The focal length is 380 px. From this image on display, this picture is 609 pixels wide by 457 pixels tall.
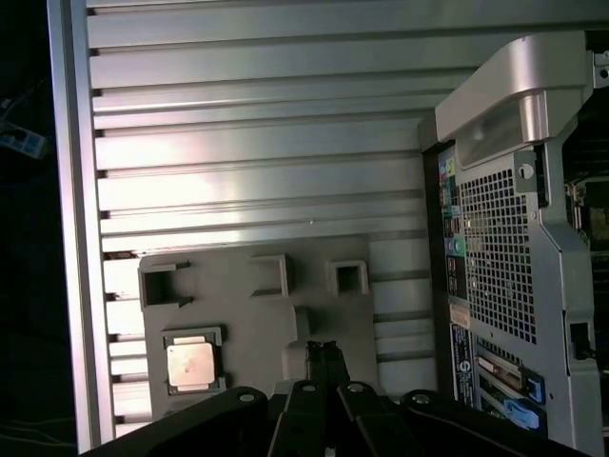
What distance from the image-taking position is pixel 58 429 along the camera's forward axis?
1180mm

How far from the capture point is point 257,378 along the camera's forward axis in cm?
36.0

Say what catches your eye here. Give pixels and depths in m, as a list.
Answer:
- cpu (190,363): 0.343 m

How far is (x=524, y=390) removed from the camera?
0.24 metres

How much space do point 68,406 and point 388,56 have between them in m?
1.35

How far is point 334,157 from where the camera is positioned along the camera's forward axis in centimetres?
36.8

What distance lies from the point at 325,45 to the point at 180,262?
254 mm

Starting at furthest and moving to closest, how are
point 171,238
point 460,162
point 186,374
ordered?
1. point 171,238
2. point 186,374
3. point 460,162

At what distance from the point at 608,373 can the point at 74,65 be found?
0.54 m

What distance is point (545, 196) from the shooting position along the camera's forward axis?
21.8 centimetres

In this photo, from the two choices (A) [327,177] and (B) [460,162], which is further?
(A) [327,177]

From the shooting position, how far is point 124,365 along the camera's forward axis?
364 mm

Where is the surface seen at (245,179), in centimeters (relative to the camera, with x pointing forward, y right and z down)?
(36.7, -5.5, -5.5)

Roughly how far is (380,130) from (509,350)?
8.80 inches

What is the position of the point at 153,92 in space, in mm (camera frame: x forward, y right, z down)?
(366, -145, -139)

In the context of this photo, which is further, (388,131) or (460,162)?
(388,131)

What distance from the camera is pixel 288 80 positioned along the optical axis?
0.37m

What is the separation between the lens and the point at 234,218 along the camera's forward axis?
367 mm
